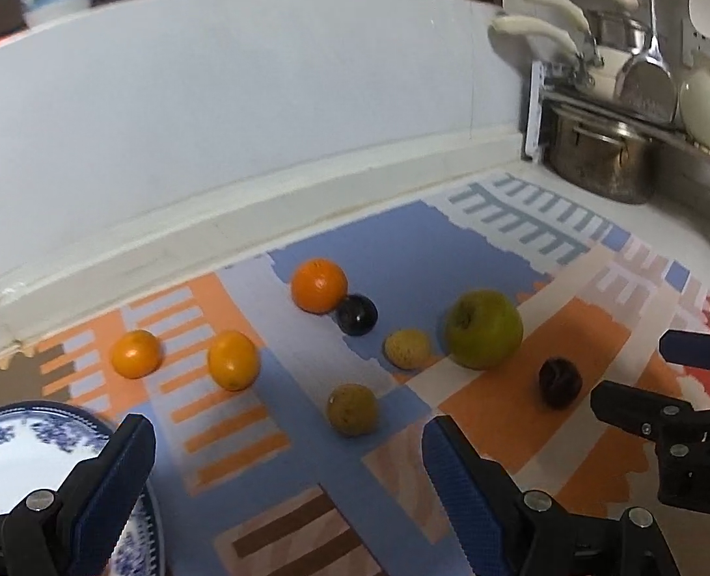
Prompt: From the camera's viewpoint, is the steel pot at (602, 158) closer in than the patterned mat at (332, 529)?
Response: No.

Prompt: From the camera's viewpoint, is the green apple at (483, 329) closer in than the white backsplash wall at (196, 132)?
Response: Yes.

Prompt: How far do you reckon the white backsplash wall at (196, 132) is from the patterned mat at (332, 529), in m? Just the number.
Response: 0.304

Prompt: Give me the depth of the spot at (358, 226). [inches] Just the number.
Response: 15.3

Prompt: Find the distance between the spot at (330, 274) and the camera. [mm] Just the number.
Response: 276

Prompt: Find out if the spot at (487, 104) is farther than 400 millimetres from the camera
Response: Yes.

